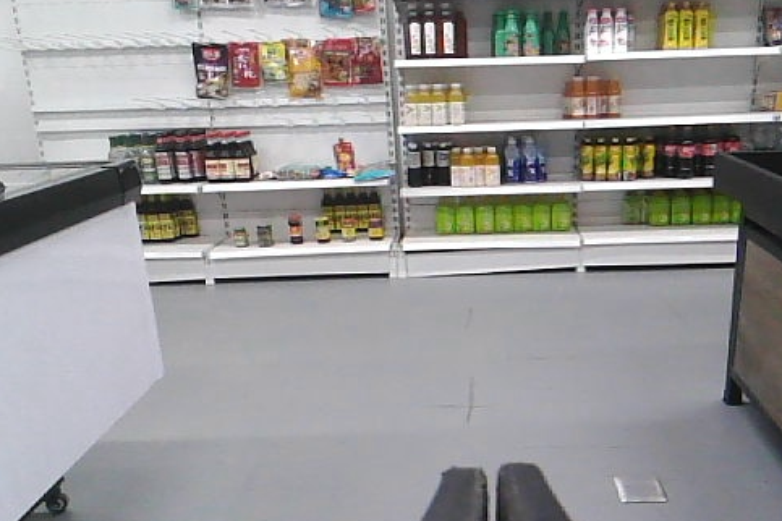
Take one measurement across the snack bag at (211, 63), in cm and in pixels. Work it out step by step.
Actual size ~ 25.0 cm
Edge pixels: (211, 44), (211, 97)
Size in the image = 97 - 44 = 53 px
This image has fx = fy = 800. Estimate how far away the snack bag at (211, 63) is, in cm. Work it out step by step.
Depth = focal length * actual size / size in the image = 800 * 25.0 / 53 = 377.4 cm
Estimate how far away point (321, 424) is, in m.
2.407
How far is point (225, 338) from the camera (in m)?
3.178
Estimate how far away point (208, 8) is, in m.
3.903
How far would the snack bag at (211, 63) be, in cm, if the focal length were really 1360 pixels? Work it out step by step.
Depth = focal length * actual size / size in the image = 1360 * 25.0 / 53 = 641.5 cm
